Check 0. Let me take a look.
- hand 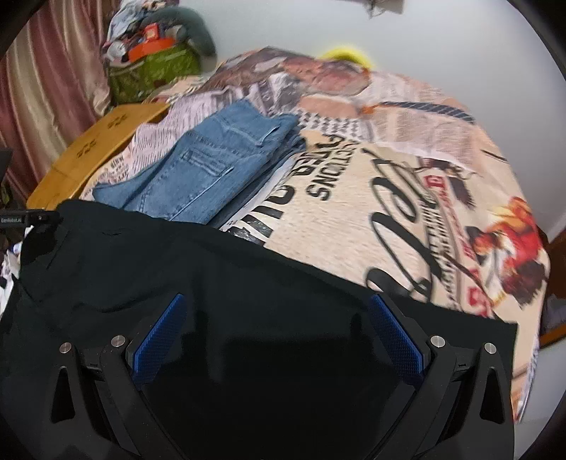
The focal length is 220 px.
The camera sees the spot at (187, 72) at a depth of 107.7 centimetres.
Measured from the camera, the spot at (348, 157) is 24.4 centimetres away.
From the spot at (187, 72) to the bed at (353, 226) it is 155.6 centimetres.
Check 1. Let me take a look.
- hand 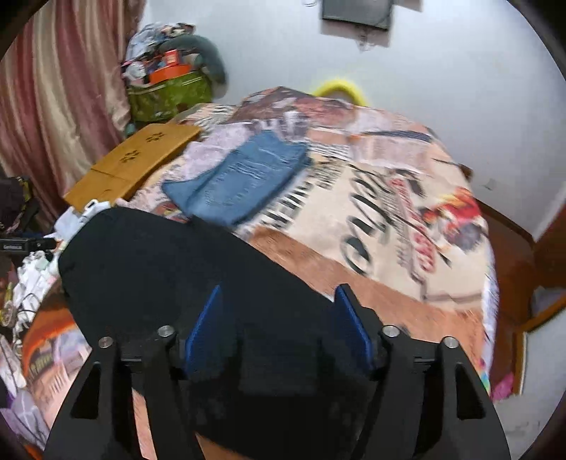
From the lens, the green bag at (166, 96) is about 110.8 centimetres away.
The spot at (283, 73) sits 117.5 centimetres from the camera.
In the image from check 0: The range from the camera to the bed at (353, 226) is 17.3 centimetres.
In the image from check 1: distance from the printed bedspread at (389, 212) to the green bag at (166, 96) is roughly 149.8 centimetres
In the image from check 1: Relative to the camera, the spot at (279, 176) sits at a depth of 43.0 centimetres.
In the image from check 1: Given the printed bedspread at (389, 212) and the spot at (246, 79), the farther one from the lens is the spot at (246, 79).
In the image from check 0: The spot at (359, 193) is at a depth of 19.3 centimetres.
